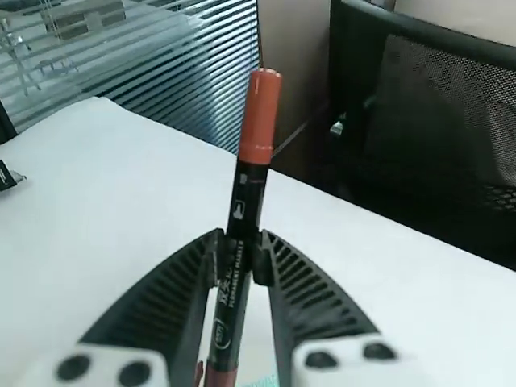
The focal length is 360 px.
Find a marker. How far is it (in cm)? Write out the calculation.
Pixel: (255, 147)
Endpoints: (227, 226), (258, 231)
Size in the image = √((258 - 227)² + (231 - 226)²) = 31 px
Real size ≈ 1.2 cm
Distance = focal length × real size / size in the image = 360 × 1.2 / 31 = 13.9 cm
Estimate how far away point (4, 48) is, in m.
0.603
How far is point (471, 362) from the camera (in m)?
0.365
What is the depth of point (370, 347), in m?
0.084
